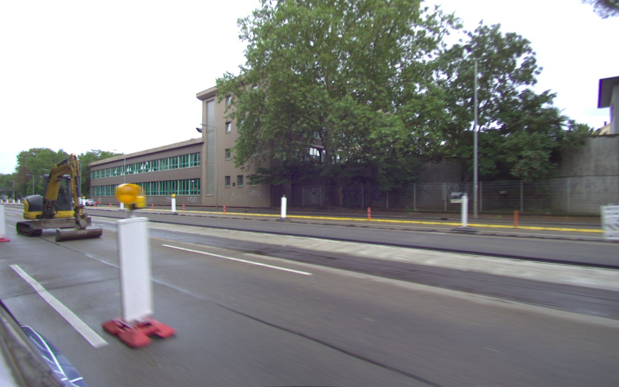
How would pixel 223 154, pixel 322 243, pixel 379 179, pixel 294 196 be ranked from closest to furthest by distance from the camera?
1. pixel 322 243
2. pixel 379 179
3. pixel 294 196
4. pixel 223 154

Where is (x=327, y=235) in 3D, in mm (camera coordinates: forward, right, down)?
(11303, 785, 1478)

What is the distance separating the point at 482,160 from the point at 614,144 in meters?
7.10

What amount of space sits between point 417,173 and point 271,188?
55.0 feet

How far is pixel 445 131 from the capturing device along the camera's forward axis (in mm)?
26723

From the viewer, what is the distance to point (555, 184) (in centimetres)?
2239

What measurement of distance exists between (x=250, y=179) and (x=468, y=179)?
975 inches

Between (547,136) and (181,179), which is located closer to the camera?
(547,136)

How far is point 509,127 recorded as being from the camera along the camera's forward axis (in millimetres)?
28037

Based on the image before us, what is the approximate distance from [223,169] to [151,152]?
23.1 m

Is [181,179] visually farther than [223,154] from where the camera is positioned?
Yes

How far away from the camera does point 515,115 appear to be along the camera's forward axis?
74.6ft

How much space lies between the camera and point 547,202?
23.6 metres

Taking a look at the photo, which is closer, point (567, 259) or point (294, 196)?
point (567, 259)

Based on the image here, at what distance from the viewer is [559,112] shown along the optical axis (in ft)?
67.1

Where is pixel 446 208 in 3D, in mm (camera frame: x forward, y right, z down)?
(25151, 11094, 1253)

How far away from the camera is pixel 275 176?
128ft

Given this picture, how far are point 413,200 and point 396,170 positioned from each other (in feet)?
9.65

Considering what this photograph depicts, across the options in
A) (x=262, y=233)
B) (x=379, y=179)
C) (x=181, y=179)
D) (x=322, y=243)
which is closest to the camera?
(x=322, y=243)

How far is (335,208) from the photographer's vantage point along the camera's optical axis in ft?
105

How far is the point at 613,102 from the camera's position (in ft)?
98.5

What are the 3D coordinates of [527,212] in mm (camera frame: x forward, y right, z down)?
(22653, 15729, 1352)

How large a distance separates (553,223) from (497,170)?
7547mm
